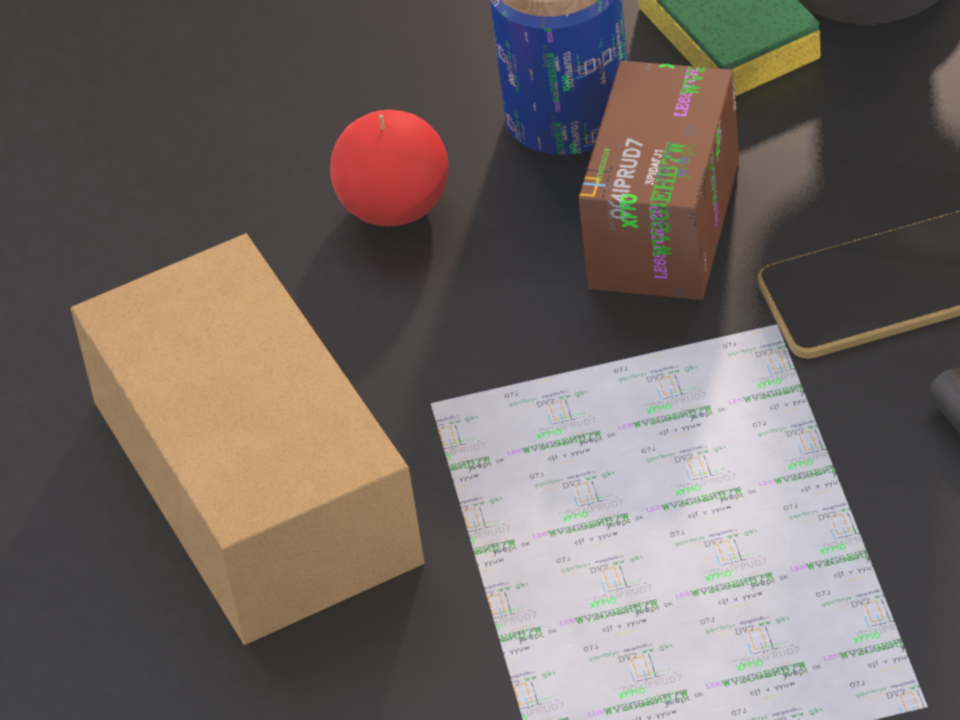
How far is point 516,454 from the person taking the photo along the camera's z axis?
2.105 m

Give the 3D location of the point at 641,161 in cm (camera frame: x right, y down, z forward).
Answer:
(9.5, -11.7, 215.1)

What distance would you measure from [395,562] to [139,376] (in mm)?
179

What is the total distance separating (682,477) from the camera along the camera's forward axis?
2.080 meters

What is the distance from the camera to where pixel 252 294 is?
209.8 cm

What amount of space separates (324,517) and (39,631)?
0.607ft

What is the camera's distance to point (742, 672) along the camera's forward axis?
6.494 ft

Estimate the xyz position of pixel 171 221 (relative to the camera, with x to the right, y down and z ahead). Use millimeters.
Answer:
(-191, -86, 2267)

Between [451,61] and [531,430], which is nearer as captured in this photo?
[531,430]

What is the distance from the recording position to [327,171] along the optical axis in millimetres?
2284

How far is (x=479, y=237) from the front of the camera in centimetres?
223.0

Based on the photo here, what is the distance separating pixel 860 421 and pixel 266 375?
34.2cm

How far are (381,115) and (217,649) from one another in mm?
364

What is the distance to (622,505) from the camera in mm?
2070

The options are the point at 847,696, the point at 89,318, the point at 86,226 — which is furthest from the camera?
the point at 86,226

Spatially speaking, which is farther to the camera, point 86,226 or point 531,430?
point 86,226

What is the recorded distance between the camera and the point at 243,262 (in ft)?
6.944

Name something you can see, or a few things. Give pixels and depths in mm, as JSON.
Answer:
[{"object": "box", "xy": [660, 180], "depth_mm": 2138}]
